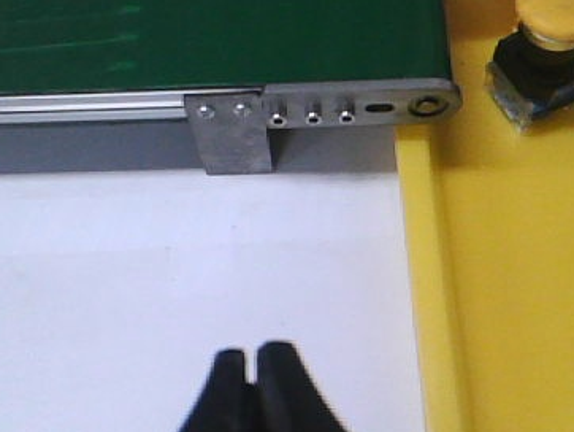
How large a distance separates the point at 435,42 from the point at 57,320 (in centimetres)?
20.9

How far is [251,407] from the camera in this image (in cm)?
9.4

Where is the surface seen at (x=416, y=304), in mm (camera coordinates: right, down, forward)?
(53, 36, 321)

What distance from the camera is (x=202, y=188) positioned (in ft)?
1.258

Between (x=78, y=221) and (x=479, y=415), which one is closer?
(x=479, y=415)

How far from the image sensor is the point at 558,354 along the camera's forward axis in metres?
0.333

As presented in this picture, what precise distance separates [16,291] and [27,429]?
6.6 cm

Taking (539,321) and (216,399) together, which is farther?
(539,321)

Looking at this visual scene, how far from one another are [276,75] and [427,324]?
11.9 centimetres

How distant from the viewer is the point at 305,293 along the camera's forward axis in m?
0.355

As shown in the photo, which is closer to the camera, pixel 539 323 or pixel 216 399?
pixel 216 399

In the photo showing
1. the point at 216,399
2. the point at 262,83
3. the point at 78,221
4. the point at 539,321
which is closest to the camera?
the point at 216,399

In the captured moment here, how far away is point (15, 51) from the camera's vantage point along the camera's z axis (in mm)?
336

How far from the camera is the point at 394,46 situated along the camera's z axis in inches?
12.65

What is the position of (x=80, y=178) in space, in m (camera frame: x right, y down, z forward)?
(-0.105, -0.019, 0.390)

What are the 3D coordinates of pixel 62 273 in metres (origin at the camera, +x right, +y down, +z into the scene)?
(-0.107, 0.028, 0.369)

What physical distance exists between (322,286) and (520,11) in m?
0.144

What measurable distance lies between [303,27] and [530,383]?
0.577 ft

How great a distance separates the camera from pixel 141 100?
1.066ft

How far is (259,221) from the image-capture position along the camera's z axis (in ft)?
1.224

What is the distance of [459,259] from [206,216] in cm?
12.0

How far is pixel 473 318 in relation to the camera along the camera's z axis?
34.2 cm

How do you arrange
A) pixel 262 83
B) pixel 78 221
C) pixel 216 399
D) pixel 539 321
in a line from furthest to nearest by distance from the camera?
pixel 78 221 > pixel 539 321 > pixel 262 83 > pixel 216 399
